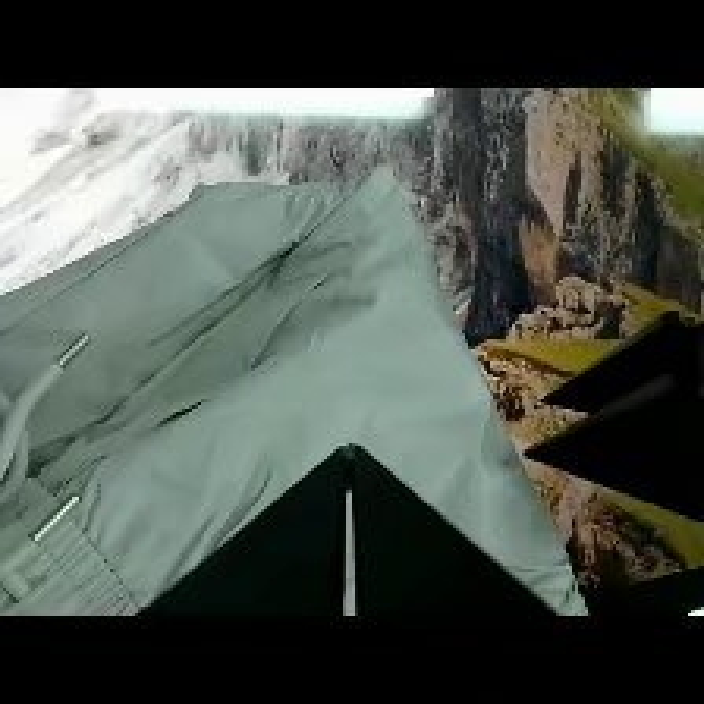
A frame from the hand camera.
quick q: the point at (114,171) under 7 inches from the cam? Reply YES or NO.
NO

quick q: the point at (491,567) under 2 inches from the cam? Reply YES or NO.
NO

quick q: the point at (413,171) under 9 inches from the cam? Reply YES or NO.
NO

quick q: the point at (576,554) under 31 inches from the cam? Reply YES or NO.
YES

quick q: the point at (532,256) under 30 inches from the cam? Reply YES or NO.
YES

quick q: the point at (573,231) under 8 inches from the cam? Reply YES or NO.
NO

